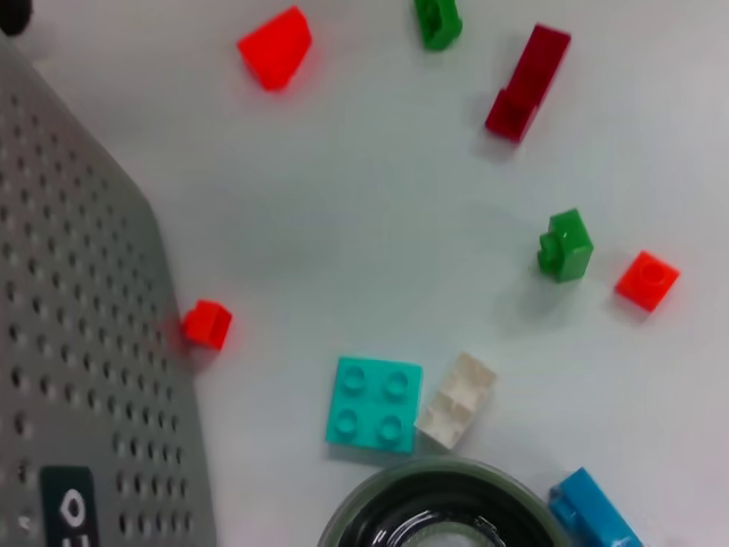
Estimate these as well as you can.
camera-nearest of the spot at pixel (220, 325) and the spot at pixel (579, 524) = The spot at pixel (579, 524)
the spot at pixel (132, 503)-to-spot at pixel (209, 197) depth gap = 0.108 m
the spot at pixel (572, 155) compared to the spot at pixel (65, 425), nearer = The spot at pixel (65, 425)
the spot at pixel (617, 293) z-depth = 0.252 m
the spot at pixel (65, 425) → the spot at pixel (579, 524) length = 0.152 m
